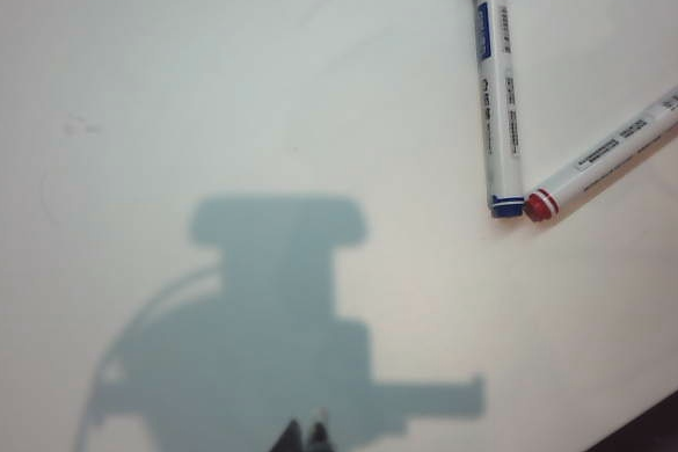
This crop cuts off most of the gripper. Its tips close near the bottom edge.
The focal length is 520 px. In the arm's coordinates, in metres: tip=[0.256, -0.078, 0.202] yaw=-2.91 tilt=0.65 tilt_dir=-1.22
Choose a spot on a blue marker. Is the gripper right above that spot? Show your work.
Blue marker: pixel (504, 146)
Spot straight below the gripper: (368, 353)
Gap right in the picture ≈ 0.068 m
Gap up in the picture ≈ 0.104 m
Picture right, in the arm's axes = (cos(yaw), sin(yaw)) = (cos(-2.91), sin(-2.91)) = (-0.973, -0.230)
Picture up, in the arm's axes = (-sin(yaw), cos(yaw)) = (0.230, -0.973)
Move = gap right * picture right + gap up * picture up = 0.068 * (-0.973, -0.230) + 0.104 * (0.230, -0.973) = (-0.042, -0.117) m
New position = tip + move = (0.256, -0.078) + (-0.042, -0.117) = (0.214, -0.195) m
Length of the move = sqrt((-0.042)^2 + (-0.117)^2) = 0.124 m
Lined up (within 0.02 m)? 0.124 >= 0.02, so no
